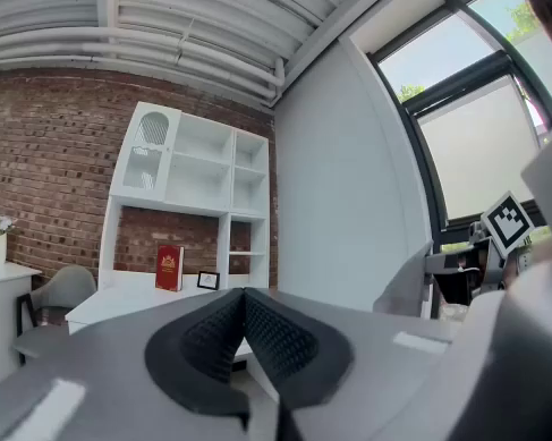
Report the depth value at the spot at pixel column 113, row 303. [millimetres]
around 500 millimetres
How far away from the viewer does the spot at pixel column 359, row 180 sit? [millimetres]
around 1020 millimetres
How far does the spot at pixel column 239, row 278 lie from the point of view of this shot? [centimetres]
around 126.5 centimetres
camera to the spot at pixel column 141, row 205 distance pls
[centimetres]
around 85.5 centimetres
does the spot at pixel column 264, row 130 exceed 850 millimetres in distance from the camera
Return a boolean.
true
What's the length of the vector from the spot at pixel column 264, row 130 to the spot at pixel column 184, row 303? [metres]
around 1.982 metres
